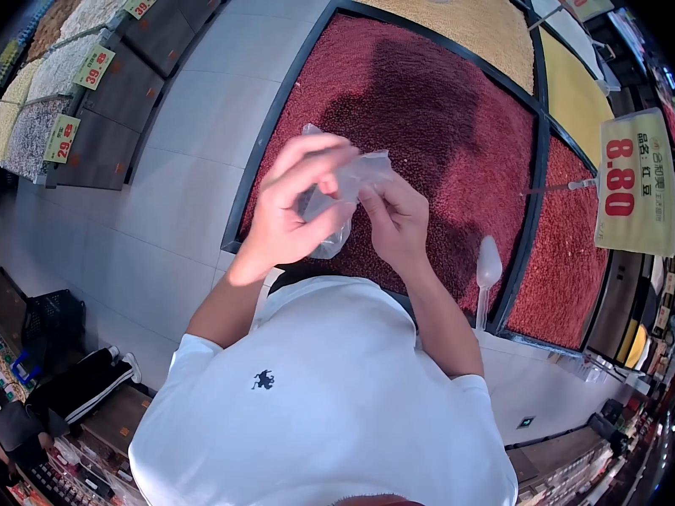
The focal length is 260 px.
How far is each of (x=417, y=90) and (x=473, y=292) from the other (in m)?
0.543

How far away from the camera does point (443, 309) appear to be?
0.333 m

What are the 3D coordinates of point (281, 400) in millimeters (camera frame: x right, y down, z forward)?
(-46, 122, 186)

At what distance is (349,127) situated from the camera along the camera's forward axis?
0.505 m

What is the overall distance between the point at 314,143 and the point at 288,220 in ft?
0.244

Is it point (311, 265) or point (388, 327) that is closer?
point (388, 327)

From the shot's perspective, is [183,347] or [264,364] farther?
[183,347]

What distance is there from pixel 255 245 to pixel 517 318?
0.870 metres

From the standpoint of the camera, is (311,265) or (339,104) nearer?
(339,104)

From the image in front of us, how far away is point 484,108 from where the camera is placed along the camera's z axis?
0.516 m

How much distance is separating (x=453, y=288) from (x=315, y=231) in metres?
0.539

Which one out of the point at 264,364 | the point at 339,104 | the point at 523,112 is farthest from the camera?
the point at 523,112

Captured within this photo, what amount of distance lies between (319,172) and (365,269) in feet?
1.350

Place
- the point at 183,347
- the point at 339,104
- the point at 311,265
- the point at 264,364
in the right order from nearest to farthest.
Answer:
the point at 264,364, the point at 183,347, the point at 339,104, the point at 311,265

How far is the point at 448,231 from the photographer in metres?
0.561

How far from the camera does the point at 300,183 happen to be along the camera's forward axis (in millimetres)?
215

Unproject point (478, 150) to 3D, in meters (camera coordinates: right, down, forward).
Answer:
(0.348, -0.260, 0.536)

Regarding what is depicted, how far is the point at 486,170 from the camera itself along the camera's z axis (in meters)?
0.575

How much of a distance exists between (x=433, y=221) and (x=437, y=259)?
0.094 metres

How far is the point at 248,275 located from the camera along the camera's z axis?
276mm

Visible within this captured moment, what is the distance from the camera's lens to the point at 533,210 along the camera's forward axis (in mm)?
641

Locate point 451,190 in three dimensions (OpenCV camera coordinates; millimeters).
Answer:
(245, -138, 509)

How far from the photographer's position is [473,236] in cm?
58.8
